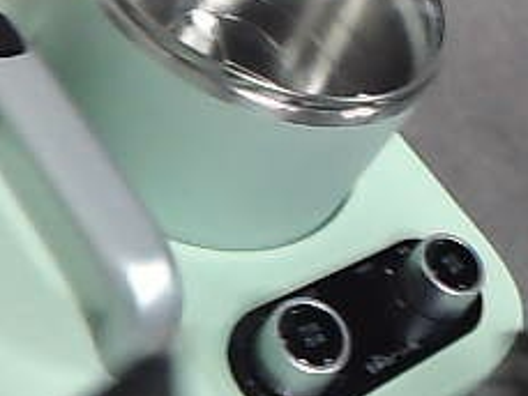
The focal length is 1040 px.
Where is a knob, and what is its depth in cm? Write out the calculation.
Pixel: (300, 346)
Edge pixels: (264, 383), (336, 312)
Size in pixels = sqrt((336 - 264)**2 + (383 - 312)**2) = 101 px
Real size ~ 3.7 cm
Depth = focal length * real size / size in pixels = 1040 * 3.7 / 101 = 38.1 cm
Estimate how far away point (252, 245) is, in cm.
42.3
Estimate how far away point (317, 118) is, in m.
0.369
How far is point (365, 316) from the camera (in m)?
0.423
